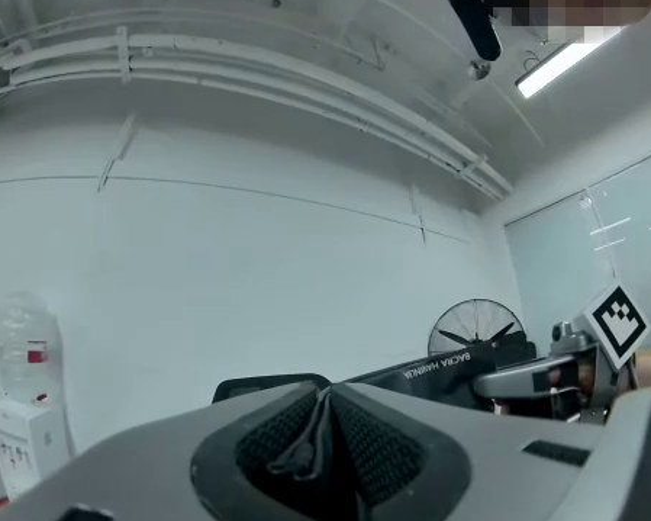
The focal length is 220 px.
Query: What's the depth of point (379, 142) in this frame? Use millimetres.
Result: 2210 millimetres
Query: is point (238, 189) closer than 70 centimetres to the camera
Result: No
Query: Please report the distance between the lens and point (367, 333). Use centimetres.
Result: 141.0 centimetres
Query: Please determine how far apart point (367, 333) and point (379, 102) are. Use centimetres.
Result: 162.8 centimetres
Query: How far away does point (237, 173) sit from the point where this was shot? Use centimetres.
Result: 141.3 centimetres
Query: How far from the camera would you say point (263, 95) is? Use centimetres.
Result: 127.1 centimetres
